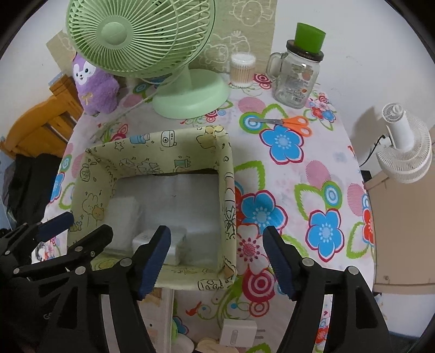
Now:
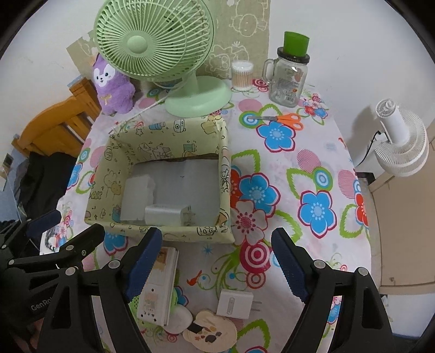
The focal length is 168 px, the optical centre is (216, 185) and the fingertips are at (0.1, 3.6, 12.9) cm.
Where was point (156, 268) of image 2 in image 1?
[153, 303]
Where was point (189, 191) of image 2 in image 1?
[182, 214]
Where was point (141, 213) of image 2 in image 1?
[128, 243]
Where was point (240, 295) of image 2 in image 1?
[244, 327]
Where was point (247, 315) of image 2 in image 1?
[251, 343]
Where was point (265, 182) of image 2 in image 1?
[271, 201]
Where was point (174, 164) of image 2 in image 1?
[164, 179]
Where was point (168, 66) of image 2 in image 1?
[154, 59]
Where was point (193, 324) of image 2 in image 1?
[195, 351]
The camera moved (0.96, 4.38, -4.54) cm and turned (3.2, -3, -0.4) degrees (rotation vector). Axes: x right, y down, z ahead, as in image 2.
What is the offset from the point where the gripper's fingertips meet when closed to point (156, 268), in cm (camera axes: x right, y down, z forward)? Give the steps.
In image 1: (153, 303)
Lens distortion: too large to triangulate
Estimated depth ≈ 20.8 cm
Right of the camera ≈ -8.6 cm
Down from the camera ≈ 11.9 cm
Offset = (right, down, depth) − fingertips = (-8.6, 11.9, 20.8) − (0.1, 3.6, 12.9) = (-8.7, 8.3, 7.9) cm
Between the fingers? no
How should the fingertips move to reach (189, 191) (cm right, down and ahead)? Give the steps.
In image 1: (182, 214)
Lens distortion: small
Corrected for the turn = (182, 214) rotated by (-3.2, 3, 0.4) degrees = (191, 223)
Shift in y = 223 − 191 = 32 px
Pixels from centre = 223 − 185 = 38 px
Depth = (focal length × move down − pixels from centre × move ahead) / shift = (168 × 4.38 − 38 × (-4.54)) / 32 = (735.84 − (-172.52)) / 32 = 908.36 / 32 = 28.4 cm
Right of the camera ≈ -4.7 cm
Down from the camera ≈ 0.9 cm
Offset = (right, down, depth) − fingertips = (-4.7, 0.9, 28.4) − (0.1, 3.6, 12.9) = (-4.8, -2.7, 15.5) cm
Between the fingers? no
